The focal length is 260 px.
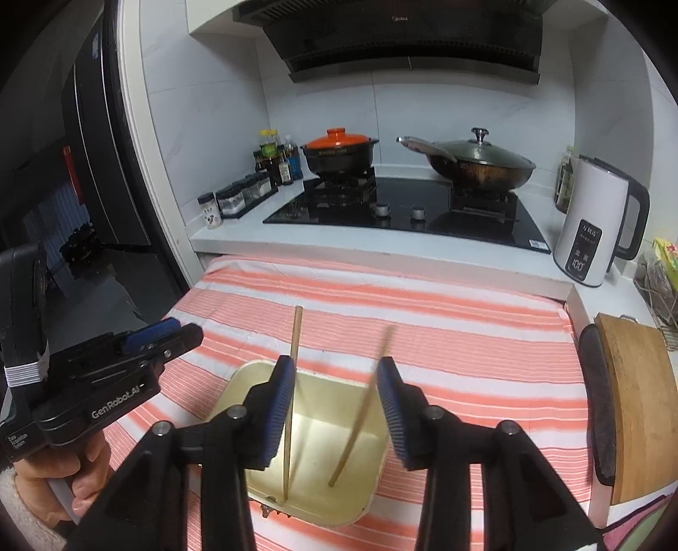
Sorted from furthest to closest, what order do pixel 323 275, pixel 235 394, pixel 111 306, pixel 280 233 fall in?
1. pixel 111 306
2. pixel 280 233
3. pixel 323 275
4. pixel 235 394

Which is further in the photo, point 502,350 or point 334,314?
point 334,314

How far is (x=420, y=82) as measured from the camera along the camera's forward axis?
0.69m

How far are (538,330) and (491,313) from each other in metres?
0.10

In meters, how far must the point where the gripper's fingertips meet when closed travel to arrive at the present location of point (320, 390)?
0.13

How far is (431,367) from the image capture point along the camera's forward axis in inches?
13.89

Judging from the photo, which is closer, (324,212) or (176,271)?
(324,212)

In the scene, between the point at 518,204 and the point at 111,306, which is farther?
the point at 111,306

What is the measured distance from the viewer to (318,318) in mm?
455

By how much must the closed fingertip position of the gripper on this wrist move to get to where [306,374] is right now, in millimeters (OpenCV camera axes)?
(-28, 40, 110)

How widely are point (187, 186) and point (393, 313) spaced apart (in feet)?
2.43

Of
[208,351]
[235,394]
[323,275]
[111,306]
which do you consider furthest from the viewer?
[111,306]

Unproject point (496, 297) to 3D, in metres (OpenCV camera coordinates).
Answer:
(0.311, 0.009, 0.435)

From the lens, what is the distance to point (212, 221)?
740 mm

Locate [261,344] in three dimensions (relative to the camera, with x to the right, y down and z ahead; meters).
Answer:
(-0.123, 0.087, 0.422)

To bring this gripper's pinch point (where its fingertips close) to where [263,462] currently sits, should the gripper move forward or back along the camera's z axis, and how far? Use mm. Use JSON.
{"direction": "back", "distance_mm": 64}

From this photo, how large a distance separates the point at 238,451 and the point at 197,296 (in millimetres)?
566

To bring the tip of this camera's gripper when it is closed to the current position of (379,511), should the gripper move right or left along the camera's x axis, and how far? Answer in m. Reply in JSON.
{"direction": "right", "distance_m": 0.048}

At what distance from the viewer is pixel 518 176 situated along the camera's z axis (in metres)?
0.48

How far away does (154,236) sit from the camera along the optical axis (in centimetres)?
72.6

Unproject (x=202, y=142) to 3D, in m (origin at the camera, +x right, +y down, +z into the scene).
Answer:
(-0.453, -0.515, 0.700)

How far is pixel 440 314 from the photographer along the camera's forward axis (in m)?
0.43

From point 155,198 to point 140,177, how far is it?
93mm

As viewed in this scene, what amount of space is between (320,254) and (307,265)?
0.04 meters

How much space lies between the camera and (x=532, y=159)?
0.68m

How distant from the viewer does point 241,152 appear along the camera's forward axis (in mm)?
888

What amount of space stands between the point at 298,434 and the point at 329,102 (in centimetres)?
111.5
